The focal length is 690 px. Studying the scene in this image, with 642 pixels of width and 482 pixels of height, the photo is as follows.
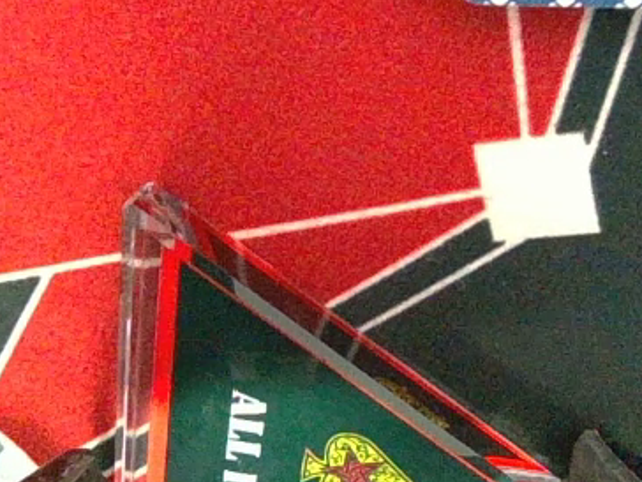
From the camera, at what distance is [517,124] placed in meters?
0.076

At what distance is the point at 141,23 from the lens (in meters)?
0.075

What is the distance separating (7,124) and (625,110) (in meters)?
0.070

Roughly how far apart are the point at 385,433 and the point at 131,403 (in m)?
0.033

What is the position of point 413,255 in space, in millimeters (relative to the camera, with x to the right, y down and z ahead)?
(11, 2, 83)

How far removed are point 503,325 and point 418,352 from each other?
1.1cm

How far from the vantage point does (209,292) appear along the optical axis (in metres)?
0.082

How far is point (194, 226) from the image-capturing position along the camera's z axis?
8.1cm

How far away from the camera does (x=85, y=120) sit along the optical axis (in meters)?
0.080

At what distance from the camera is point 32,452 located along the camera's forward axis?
0.100m

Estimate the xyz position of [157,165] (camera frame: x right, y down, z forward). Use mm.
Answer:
(-19, -9, 81)

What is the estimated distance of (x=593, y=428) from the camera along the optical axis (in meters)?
0.090

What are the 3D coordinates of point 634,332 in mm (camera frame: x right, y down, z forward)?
(39, 11, 84)

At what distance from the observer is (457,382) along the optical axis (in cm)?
8.9

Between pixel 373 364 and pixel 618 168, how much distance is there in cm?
3.7

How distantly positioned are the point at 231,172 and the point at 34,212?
0.025 metres

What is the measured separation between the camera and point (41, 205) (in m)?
0.084
